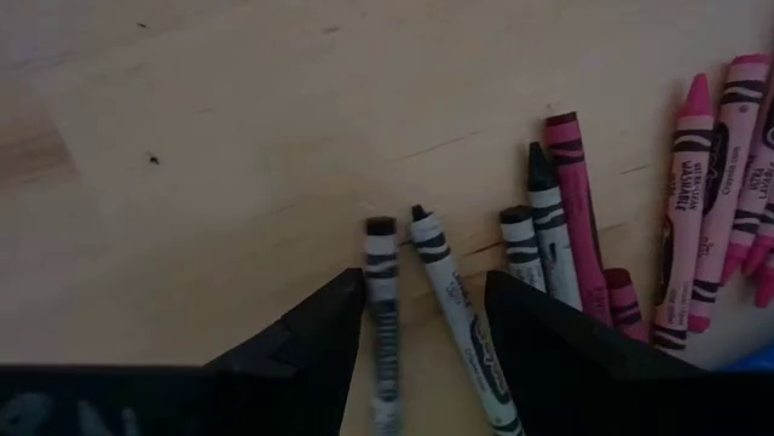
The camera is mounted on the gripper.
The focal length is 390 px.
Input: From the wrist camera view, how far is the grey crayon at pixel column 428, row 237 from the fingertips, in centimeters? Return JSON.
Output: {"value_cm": 1.5}
